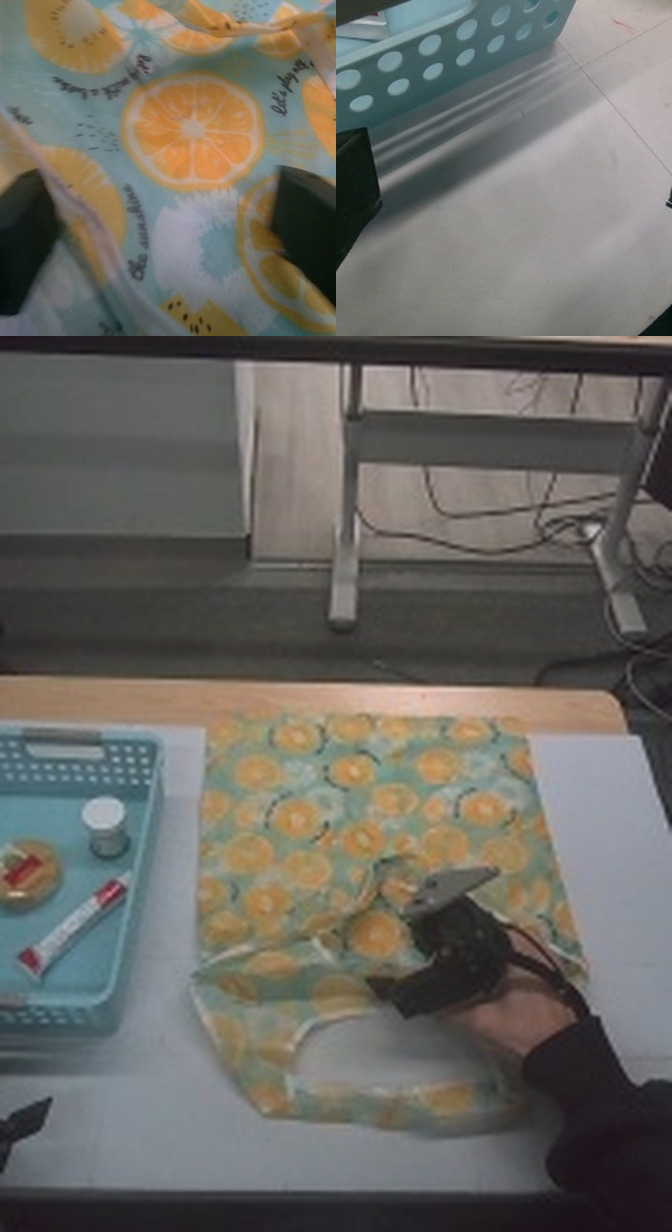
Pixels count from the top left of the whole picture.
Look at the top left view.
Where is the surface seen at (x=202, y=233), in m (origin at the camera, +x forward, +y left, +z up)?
(0.102, -0.011, -0.021)

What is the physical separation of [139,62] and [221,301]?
9.1 centimetres

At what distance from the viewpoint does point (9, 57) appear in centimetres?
11.1

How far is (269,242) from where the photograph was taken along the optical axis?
0.103 metres

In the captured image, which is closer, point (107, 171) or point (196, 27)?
point (107, 171)

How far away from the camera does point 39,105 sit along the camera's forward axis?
0.352 feet

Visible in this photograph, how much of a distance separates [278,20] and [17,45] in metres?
0.113

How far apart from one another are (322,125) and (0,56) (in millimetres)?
125

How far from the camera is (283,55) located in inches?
5.26

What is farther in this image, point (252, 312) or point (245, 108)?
point (245, 108)

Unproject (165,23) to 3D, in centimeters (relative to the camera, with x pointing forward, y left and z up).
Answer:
(12.9, 0.1, 6.2)

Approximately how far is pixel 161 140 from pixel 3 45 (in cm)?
7.1

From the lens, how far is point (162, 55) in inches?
4.86

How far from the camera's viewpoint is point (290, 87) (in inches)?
4.95

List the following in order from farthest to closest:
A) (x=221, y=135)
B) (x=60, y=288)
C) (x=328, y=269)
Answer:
(x=221, y=135) > (x=60, y=288) > (x=328, y=269)

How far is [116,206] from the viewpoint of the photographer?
0.330 ft

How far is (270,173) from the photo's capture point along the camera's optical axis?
0.363ft
